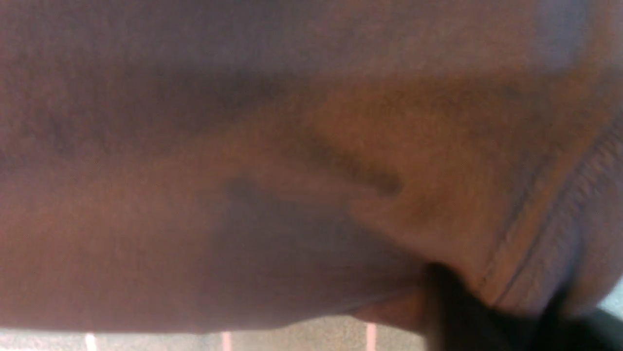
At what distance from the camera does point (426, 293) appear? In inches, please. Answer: 3.9
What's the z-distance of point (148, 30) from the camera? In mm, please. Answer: 123
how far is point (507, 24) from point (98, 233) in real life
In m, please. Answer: 0.140
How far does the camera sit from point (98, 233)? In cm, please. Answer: 14.6
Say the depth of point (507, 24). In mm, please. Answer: 120
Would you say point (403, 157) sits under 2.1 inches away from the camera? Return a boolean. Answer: false
